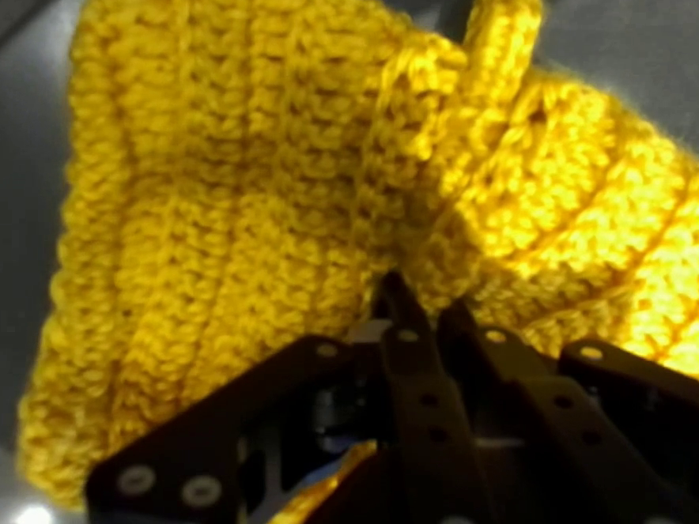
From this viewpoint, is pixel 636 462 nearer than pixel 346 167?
Yes

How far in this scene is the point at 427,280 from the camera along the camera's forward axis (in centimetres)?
15.4

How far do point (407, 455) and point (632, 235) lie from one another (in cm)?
10.1

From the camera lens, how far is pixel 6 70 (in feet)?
0.499

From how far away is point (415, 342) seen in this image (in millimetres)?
126

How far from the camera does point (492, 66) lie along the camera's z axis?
0.464 feet

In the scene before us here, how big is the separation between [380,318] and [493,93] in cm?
6.2

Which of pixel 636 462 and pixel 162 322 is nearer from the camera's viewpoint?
pixel 636 462

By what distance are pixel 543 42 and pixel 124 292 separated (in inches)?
5.33

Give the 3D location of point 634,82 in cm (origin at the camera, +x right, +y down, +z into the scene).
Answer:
(8.2, -5.2, 17.1)

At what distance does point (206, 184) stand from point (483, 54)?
2.98 inches

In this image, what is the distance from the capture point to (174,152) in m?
0.145

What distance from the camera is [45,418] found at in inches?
5.99

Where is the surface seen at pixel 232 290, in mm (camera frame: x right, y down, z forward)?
(-32, 8, 155)

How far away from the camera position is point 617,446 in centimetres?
8.9

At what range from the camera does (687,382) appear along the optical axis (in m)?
0.115

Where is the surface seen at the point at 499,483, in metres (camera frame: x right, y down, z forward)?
(0.022, 0.033, 0.089)

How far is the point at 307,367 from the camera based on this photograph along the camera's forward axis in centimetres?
11.4

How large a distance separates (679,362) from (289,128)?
12.3 centimetres

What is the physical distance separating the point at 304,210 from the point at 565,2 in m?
0.094

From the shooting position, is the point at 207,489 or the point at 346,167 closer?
the point at 207,489
